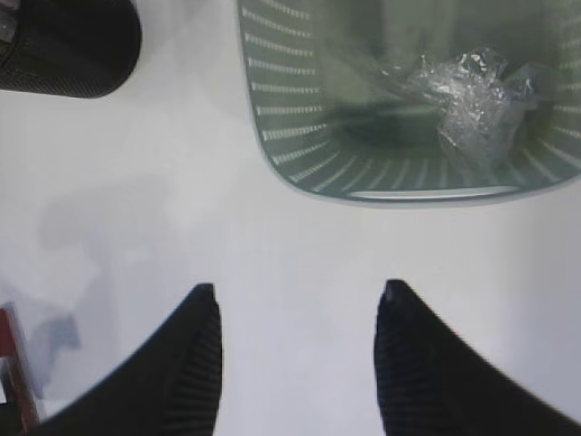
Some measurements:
Q: How far from the camera would you say the point at x=22, y=420 is?
A: 40.8 cm
Q: Not the pixel distance, the real one: how far is the point at x=180, y=212 from the point at x=481, y=212?
A: 18.8 cm
Q: If I'm looking through this camera, how far away is the point at x=537, y=323?
A: 30.5 cm
Q: What's the depth of the point at x=81, y=305 in this frame?
A: 39.5 cm
Q: distance from camera to the point at x=481, y=212?
A: 30.5 cm
Q: How long would a straight line from the point at x=22, y=420 to the point at x=213, y=17 be?
A: 31.1 cm
Q: Q: distance between the point at x=537, y=323 and the point at x=125, y=40?
A: 29.4 cm
